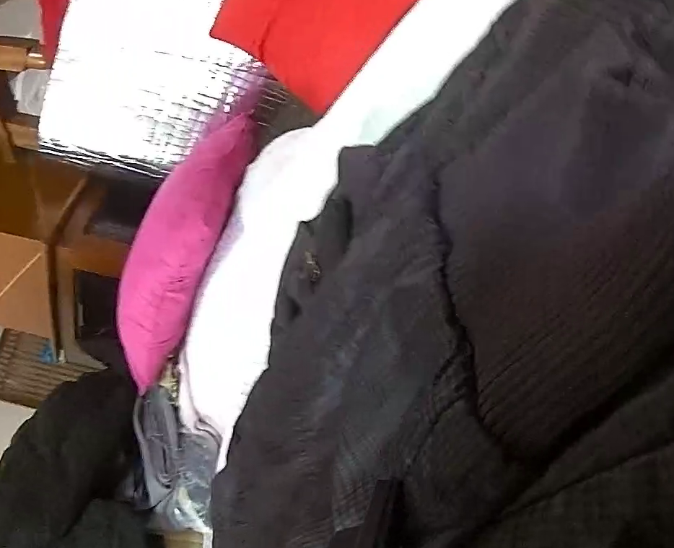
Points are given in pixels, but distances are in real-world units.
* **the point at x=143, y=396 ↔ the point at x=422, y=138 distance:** 755 millimeters.
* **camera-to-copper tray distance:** No copper tray in this image.
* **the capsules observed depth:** Can't see any capsules.
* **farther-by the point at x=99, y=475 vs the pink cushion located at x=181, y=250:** 139 millimeters.
